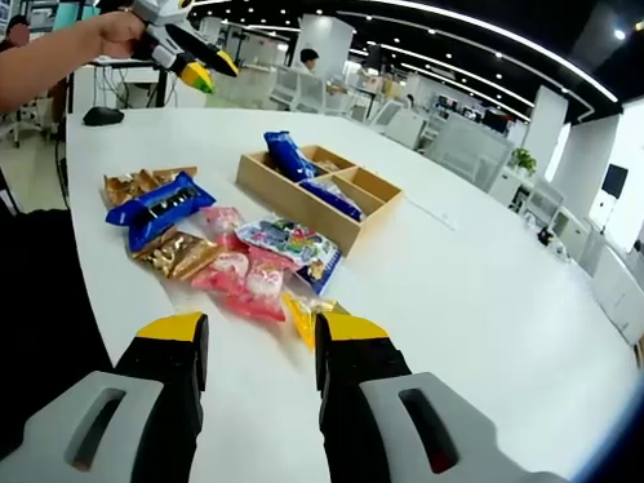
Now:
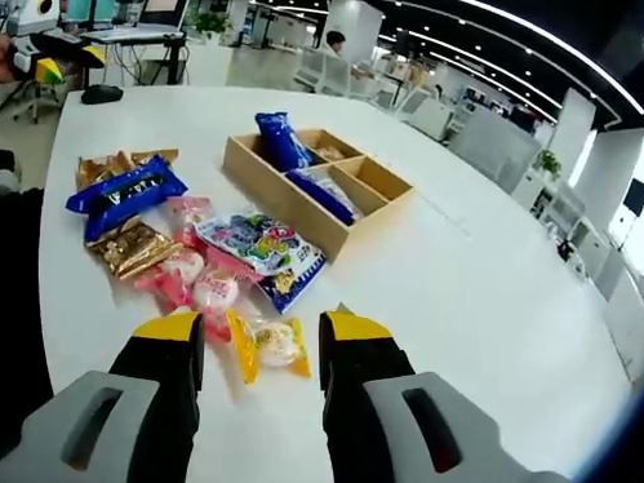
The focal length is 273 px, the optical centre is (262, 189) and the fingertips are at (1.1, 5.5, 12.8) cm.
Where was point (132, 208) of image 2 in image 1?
[170, 219]
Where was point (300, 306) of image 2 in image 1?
[331, 289]
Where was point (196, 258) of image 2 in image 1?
[242, 257]
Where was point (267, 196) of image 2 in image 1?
[284, 204]
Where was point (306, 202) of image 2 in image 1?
[321, 205]
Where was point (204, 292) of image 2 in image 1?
[257, 282]
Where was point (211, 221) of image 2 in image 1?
[245, 226]
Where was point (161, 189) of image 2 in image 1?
[194, 201]
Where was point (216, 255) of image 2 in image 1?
[257, 252]
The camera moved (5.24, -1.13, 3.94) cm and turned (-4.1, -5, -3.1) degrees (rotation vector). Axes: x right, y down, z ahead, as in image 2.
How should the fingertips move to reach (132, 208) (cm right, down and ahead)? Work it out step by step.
In image 1: (170, 219)
Lens distortion: too large to triangulate
Estimated depth ≈ 23.3 cm
Right of the camera ≈ -12.1 cm
Down from the camera ≈ 1.7 cm
From the fingertips = (right, down, depth) - fingertips = (-12.1, 1.7, 23.3) - (1.1, 5.5, 12.8) = (-13.2, -3.8, 10.5) cm
Between the fingers? no
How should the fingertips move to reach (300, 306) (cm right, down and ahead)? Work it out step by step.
In image 1: (331, 289)
Lens distortion: small
Without the rotation = (331, 289) rotated by (4.1, 5, 3.1) degrees = (350, 274)
Disparity in x = 350 - 300 = 50 px
Pixels from centre = 350 - 262 = 88 px
Depth = (focal length * move right - pixels from centre * move ahead) / disparity = (273 * 5.24 - 88 * 3.94) / 50 = (1430.52 - 346.72) / 50 = 1083.8 / 50 = 21.7 cm
Right of the camera ≈ 3.2 cm
Down from the camera ≈ 9.9 cm
From the fingertips = (right, down, depth) - fingertips = (3.2, 9.9, 21.7) - (1.1, 5.5, 12.8) = (2.1, 4.4, 8.9) cm
Between the fingers? no
